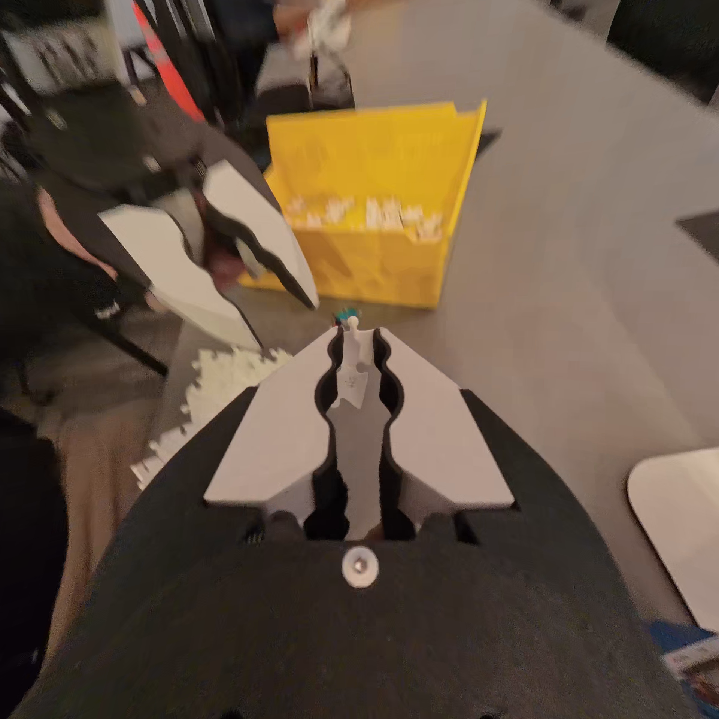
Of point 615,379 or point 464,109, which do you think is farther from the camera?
point 464,109

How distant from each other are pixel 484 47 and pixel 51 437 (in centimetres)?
106.6

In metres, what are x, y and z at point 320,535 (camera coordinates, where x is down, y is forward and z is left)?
(0.134, 0.229, 0.029)

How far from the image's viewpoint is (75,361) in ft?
4.78

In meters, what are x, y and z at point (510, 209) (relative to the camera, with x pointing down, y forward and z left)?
(-0.192, 0.385, -0.193)

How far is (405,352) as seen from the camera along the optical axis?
0.373 feet

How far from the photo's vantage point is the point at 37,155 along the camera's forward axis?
14.0 centimetres

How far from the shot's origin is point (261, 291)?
39.0 cm

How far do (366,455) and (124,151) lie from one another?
247 millimetres

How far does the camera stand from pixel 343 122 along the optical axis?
0.37 m

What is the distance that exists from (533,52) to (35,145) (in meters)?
0.87

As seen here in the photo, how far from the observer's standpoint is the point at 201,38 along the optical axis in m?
1.14

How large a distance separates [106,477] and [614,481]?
0.44 meters

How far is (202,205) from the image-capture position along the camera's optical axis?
19.0 cm

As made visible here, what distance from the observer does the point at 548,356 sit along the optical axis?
0.27 m

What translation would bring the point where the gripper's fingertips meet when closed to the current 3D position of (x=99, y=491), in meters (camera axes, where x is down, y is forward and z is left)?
(0.142, 0.139, 0.252)

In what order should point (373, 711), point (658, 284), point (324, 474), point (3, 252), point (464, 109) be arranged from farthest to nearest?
point (464, 109)
point (658, 284)
point (3, 252)
point (324, 474)
point (373, 711)

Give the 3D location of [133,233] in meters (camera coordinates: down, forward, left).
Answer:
(-0.061, 0.146, 0.109)

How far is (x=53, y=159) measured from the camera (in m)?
0.14

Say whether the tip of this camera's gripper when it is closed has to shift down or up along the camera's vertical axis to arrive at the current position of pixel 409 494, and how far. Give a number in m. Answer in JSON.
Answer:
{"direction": "down", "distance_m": 0.046}

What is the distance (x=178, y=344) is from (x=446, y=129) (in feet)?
1.33

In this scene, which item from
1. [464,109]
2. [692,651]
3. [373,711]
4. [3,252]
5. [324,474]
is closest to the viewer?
[373,711]

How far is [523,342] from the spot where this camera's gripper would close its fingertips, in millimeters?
203

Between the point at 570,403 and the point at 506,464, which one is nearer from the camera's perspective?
the point at 506,464

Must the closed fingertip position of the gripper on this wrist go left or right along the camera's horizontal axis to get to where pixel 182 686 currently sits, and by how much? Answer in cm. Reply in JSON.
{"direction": "left", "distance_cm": 2.3}

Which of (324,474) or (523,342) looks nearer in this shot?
(324,474)

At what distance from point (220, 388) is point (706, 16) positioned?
45.30 inches
